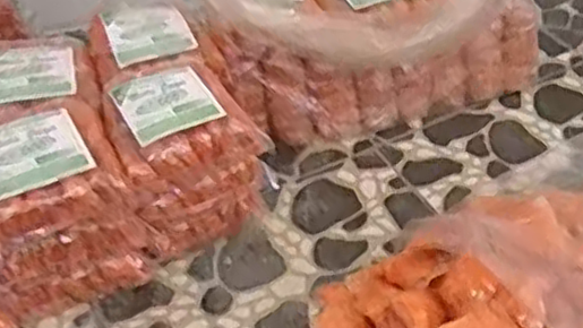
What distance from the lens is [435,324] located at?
760mm

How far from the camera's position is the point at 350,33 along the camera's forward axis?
0.942 m

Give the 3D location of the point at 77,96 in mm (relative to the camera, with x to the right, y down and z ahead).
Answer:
(-230, -74, 905)

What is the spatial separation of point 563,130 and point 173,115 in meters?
0.553

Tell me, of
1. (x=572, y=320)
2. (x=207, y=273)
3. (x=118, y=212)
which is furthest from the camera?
(x=207, y=273)

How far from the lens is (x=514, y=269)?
77.1 centimetres

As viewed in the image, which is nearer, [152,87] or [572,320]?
[572,320]

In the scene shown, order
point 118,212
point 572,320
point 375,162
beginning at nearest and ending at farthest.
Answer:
point 572,320 → point 118,212 → point 375,162

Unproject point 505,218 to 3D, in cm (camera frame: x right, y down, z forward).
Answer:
(22.8, 5.9, 81.4)

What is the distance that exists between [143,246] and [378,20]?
0.383 metres

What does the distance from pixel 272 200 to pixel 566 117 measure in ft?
1.467

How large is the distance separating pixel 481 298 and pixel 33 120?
48.5cm

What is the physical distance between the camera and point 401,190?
100.7cm

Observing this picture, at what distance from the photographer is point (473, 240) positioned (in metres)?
0.806

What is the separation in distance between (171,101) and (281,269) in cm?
22.8

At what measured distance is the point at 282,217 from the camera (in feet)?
3.134

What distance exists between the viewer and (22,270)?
811 mm

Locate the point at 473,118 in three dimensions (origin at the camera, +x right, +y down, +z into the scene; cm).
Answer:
(26.6, -6.7, 111.8)

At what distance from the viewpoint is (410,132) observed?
3.575ft

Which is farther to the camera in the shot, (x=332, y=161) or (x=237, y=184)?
(x=332, y=161)

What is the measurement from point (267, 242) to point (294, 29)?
0.253 m

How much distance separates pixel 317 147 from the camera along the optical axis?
1.089 metres
